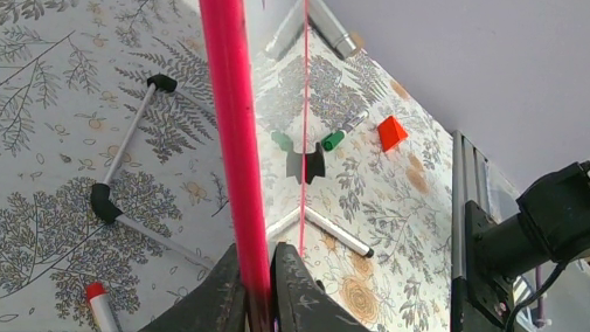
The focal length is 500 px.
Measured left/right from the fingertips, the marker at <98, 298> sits 8.4 cm left.
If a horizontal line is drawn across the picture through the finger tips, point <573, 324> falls below it.
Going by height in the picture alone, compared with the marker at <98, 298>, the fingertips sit higher.
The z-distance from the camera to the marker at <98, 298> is 25.6 cm.
